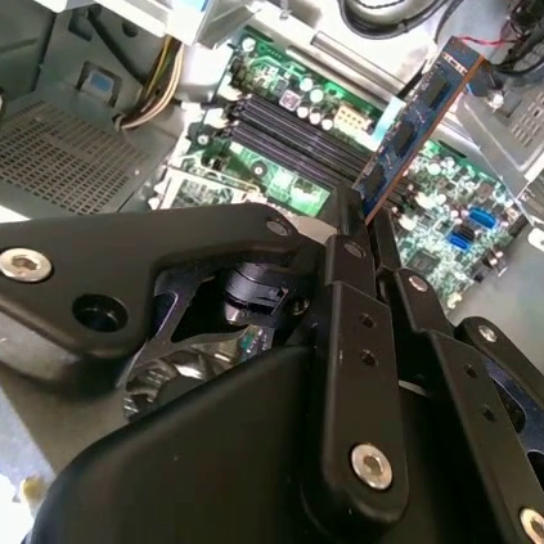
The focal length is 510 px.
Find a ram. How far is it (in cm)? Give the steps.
Pixel: (419, 129)
Edges: (361, 198), (468, 48)
Size in pixels = √((468 − 361)² + (198 − 48)²) = 184 px
Real size ≈ 5.2 cm
Depth = focal length × real size ÷ size in pixels = 510 × 5.2 ÷ 184 = 14.4 cm
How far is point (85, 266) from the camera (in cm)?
7.6
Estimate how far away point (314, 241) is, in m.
0.124
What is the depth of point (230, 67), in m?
0.326
